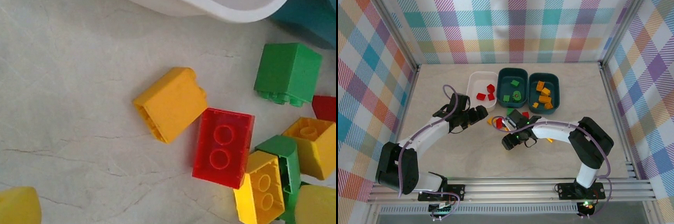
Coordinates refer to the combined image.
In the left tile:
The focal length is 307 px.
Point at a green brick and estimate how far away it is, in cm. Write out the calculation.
Location: (288, 72)
Edges: (259, 65), (317, 80)
Size in pixels = sqrt((317 - 259)^2 + (80 - 65)^2) = 60 px
Real size: about 4.4 cm
Depth = focal length * real size / size in pixels = 307 * 4.4 / 60 = 22.5 cm
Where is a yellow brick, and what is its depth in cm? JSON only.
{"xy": [170, 103], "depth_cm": 18.4}
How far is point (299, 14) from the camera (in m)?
0.207
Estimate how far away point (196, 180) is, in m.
0.219
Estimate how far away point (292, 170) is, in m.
0.228
